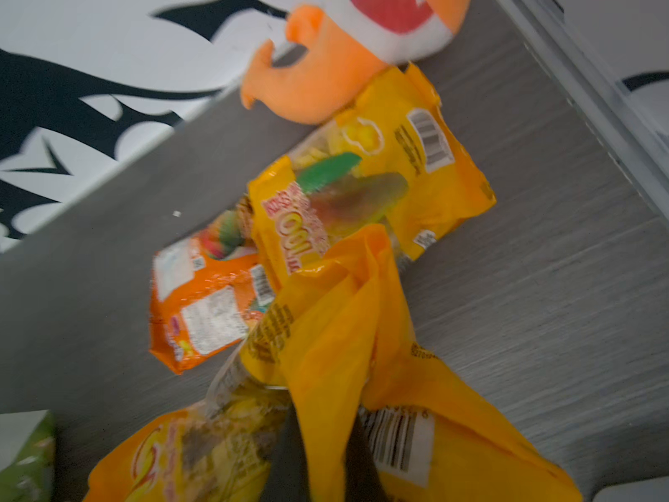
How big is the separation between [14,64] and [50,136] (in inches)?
3.48

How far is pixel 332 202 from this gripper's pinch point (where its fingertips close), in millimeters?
159

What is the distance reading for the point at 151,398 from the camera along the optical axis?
0.31 meters

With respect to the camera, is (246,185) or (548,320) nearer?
(548,320)

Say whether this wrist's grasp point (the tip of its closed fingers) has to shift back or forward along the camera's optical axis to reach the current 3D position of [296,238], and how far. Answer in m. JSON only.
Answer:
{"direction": "forward", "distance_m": 0.143}

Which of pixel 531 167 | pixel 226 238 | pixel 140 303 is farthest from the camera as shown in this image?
pixel 140 303

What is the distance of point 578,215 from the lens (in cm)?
20.8

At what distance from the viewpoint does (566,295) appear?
20.0 cm

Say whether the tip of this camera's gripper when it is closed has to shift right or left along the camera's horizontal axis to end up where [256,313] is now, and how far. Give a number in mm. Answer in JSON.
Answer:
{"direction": "left", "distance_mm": 72}

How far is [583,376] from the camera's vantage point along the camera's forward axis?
188mm

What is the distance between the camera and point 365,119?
0.22 metres

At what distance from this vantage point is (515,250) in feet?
0.71

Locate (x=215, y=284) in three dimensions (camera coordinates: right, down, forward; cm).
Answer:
(-11.2, 3.0, 26.9)

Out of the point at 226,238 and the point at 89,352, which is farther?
the point at 89,352

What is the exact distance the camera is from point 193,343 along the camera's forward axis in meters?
0.27

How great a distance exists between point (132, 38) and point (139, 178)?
15.2cm

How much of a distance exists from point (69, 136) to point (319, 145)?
363 millimetres

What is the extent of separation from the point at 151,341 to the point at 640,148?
1.538 feet

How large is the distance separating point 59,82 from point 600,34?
556mm

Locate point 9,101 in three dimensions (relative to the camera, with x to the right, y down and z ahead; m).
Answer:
(-0.358, -0.156, 0.320)

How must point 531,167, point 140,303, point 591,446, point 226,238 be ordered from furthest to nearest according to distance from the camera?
point 140,303 > point 226,238 > point 531,167 > point 591,446

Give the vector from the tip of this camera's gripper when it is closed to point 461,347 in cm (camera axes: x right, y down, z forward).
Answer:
(9.7, 1.9, 12.1)

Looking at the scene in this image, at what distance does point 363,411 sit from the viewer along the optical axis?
8.0cm

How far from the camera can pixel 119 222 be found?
1.252 feet

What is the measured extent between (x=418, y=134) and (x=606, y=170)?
150 millimetres

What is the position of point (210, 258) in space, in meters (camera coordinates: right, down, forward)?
(-0.117, 0.007, 0.270)
